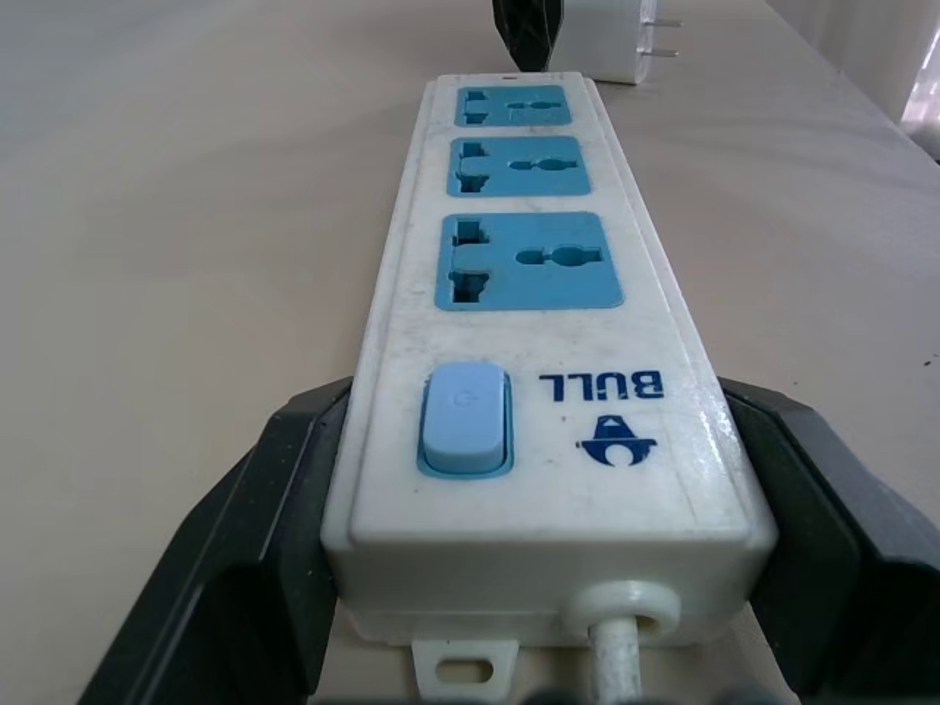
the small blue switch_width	1.2 cm.
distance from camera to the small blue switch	7.6 cm.
